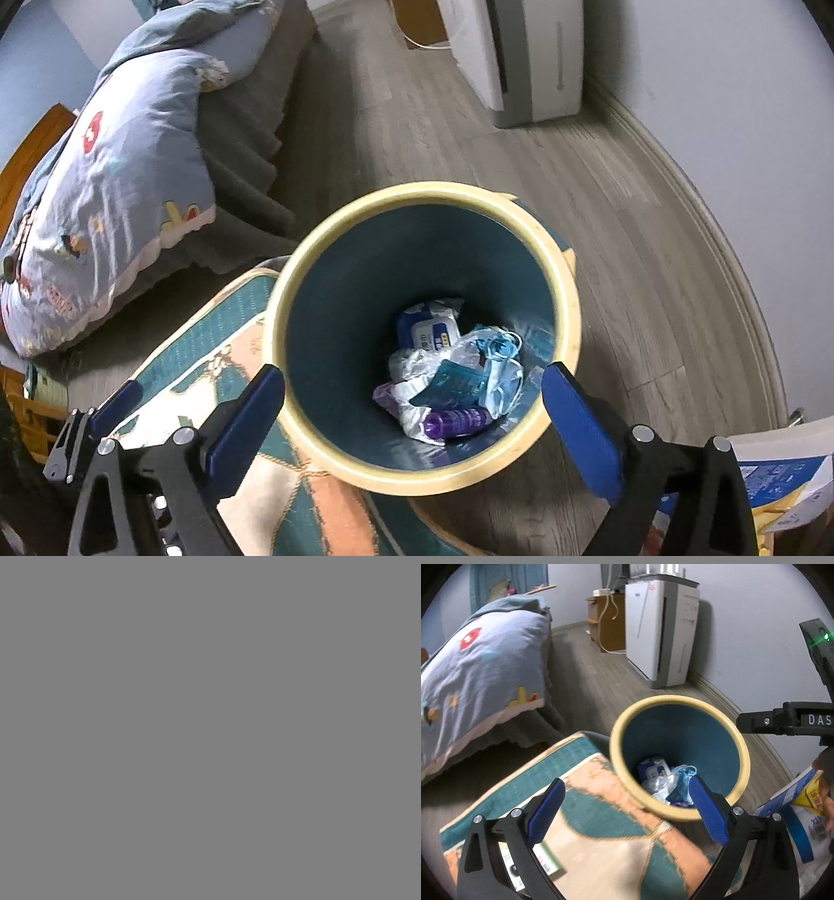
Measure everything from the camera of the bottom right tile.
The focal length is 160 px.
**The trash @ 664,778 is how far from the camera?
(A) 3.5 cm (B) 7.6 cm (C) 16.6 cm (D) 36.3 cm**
D

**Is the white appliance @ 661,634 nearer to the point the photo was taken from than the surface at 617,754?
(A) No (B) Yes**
A

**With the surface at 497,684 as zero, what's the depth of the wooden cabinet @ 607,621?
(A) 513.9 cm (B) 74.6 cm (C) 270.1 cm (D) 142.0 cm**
B

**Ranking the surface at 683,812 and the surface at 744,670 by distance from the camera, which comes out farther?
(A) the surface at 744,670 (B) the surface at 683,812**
A

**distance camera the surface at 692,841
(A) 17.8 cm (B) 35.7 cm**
B

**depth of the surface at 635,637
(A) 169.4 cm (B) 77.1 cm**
B

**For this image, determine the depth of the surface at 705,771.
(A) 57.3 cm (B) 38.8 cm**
B

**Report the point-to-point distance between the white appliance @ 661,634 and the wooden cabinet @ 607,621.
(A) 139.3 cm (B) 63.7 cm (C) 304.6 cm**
B

